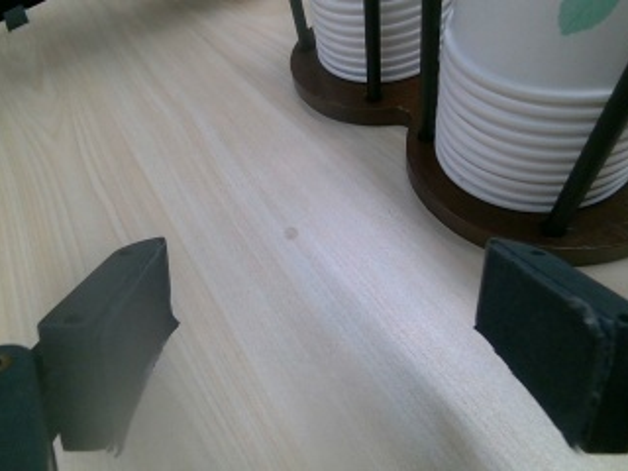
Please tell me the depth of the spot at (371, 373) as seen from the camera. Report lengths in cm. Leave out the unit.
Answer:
14.7
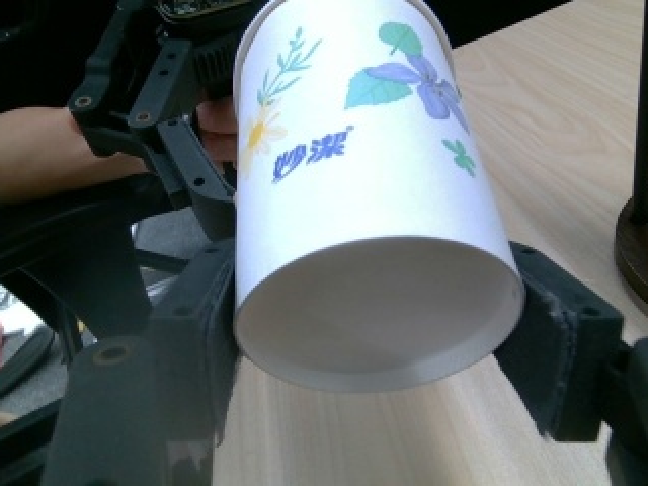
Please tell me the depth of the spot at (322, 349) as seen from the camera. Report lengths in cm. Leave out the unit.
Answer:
7.7
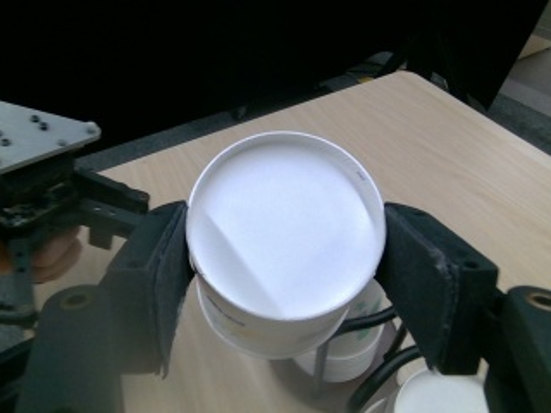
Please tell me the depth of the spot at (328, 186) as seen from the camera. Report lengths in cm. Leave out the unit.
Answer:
9.5
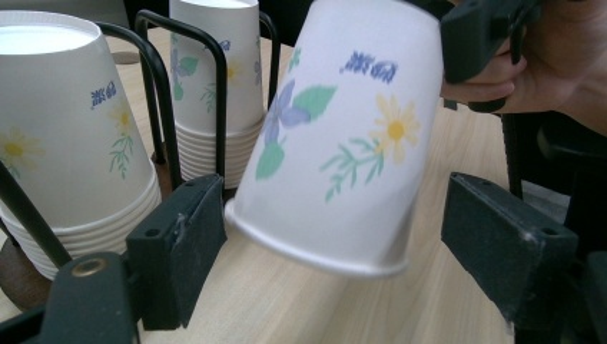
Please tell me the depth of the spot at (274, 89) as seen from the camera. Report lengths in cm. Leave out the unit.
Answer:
24.6
